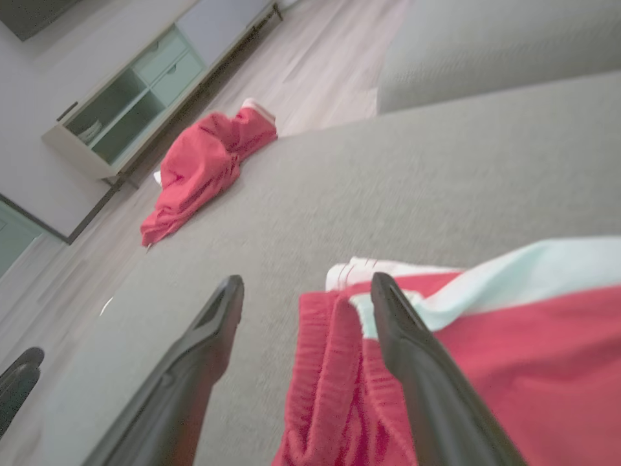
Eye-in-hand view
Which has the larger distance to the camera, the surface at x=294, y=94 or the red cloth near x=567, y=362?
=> For the surface at x=294, y=94 versus the red cloth near x=567, y=362, the deeper object is the surface at x=294, y=94.
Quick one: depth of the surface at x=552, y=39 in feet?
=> The distance from the camera to the surface at x=552, y=39 is 1.2 feet.
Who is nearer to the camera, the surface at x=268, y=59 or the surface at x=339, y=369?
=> The nearer to the camera, of the surface at x=268, y=59 and the surface at x=339, y=369, is the surface at x=339, y=369.
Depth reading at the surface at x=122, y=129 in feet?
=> Looking through the camera, the surface at x=122, y=129 is about 6.6 feet away.
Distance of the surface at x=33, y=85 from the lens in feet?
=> Measured from the camera, the surface at x=33, y=85 is 6.0 feet away.
